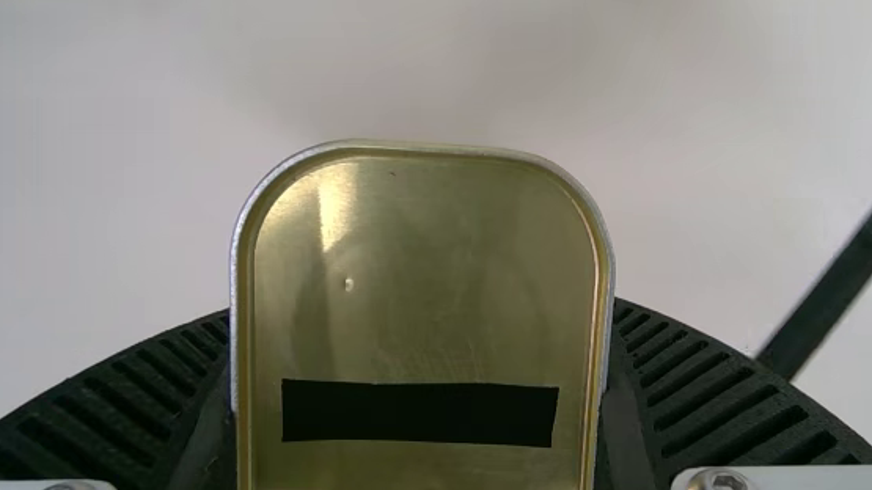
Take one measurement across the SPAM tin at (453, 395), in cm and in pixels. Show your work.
True size ≈ 5.5 cm
Opposite edges: (231, 395), (600, 395)
Size in pixels = 600 - 231 = 369 px
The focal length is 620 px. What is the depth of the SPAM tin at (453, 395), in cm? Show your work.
Distance = focal length * true size / size in pixels = 620 * 5.5 / 369 = 9.2 cm
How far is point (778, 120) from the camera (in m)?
0.240
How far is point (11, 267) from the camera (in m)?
0.203
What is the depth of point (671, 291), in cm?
23.6
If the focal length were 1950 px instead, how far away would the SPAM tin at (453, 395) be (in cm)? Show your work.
Distance = focal length * true size / size in pixels = 1950 * 5.5 / 369 = 29.1 cm
